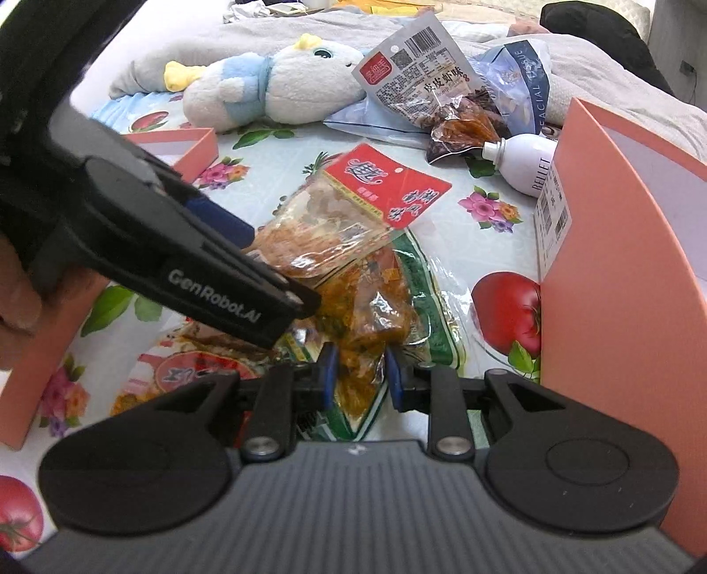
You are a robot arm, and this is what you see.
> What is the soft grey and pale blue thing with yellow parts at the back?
A plush toy
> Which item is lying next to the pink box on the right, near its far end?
A white bottle is lying next to it.
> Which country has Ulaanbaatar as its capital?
Mongolia
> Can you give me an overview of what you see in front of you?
Several clear plastic food packets lie on a floral-and-fruit patterned cover, between salmon-pink open boxes. Behind them are a plush toy, a white bottle, more packaging and some rumpled grey fabric. A black gripper is in the foreground, and another black gripper-like device reaches in from the left.
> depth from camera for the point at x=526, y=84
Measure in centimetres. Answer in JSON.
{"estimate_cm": 27.1}
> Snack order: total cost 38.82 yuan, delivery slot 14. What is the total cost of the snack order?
38.82 yuan
